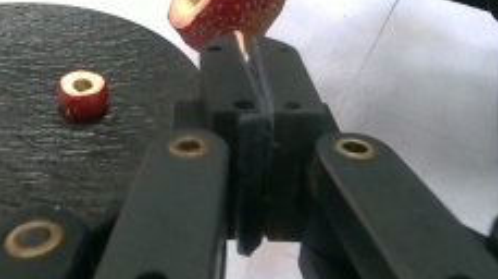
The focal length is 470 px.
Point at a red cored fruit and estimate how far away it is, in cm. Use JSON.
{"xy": [83, 94], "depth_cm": 25.7}
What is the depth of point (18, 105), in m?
0.266
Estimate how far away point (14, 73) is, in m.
0.285
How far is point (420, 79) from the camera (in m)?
0.368
